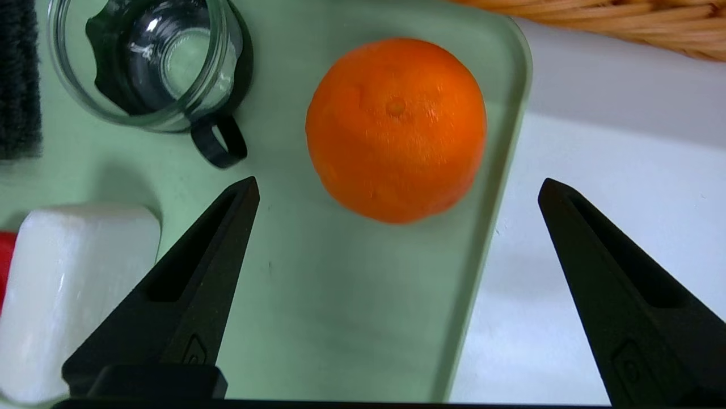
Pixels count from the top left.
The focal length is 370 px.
Give your best guess for how wide the orange at (x=397, y=125) is.
[1] 4.0cm
[2] 6.8cm
[2] 6.8cm
need distance the white bar at (x=73, y=284) to the orange at (x=397, y=125)
[1] 24.2cm
[2] 6.0cm
[3] 9.6cm
[4] 15.2cm
[4] 15.2cm
What distance separates the orange at (x=397, y=125) from the camera?
[1] 12.5cm
[2] 21.5cm
[1] 12.5cm
Distance of the white bar at (x=73, y=284) from the lens?
[1] 24.4cm
[2] 15.7cm
[2] 15.7cm
